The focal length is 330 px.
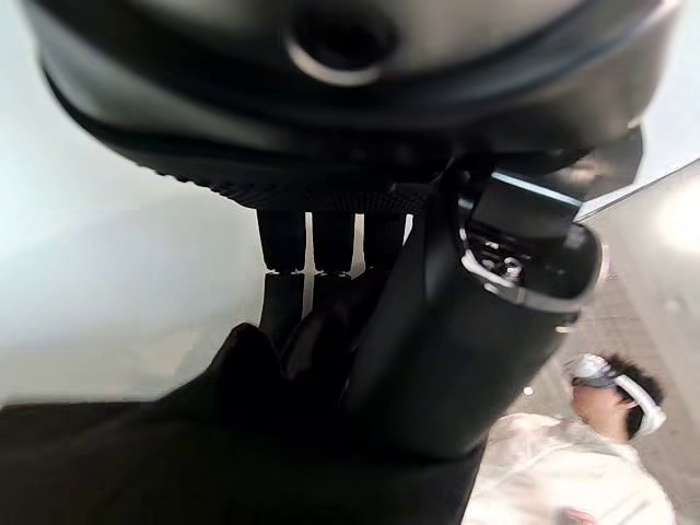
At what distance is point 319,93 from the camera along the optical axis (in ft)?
0.15

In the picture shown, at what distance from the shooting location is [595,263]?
2.45 inches

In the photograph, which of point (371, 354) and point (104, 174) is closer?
point (371, 354)

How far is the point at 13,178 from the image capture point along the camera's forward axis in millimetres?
151

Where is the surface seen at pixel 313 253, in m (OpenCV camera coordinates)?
(-0.022, -0.009, 0.139)

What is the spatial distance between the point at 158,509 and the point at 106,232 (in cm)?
13.8

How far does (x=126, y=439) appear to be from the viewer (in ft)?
0.22

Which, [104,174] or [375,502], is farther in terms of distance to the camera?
[104,174]

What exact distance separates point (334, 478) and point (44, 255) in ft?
0.55

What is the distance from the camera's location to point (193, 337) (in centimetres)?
15.1

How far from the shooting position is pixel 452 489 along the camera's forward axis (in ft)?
0.24

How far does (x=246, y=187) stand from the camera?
0.07 metres

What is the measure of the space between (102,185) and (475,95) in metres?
0.17

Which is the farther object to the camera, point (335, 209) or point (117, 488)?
point (335, 209)

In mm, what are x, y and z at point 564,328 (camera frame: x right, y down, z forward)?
(37, 10, 61)

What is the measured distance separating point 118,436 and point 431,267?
72 mm

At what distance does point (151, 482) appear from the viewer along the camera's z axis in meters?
0.06
